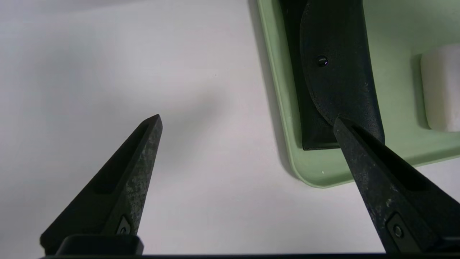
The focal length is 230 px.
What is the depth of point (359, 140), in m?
0.101
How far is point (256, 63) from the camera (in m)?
0.239
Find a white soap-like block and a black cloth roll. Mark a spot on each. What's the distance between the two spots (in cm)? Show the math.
White soap-like block: at (442, 90), depth ≈ 22.5 cm
Black cloth roll: at (337, 82), depth ≈ 20.8 cm
Offset across the image ≈ 11.2 cm
Depth offset = 22.5 − 20.8 = 1.7 cm
Total distance = √(offset across the image² + depth offset²) = √(11.2² + 1.7²) = 11.3 cm
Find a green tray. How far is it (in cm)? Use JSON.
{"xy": [323, 173], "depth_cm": 24.2}
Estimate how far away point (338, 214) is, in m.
0.246
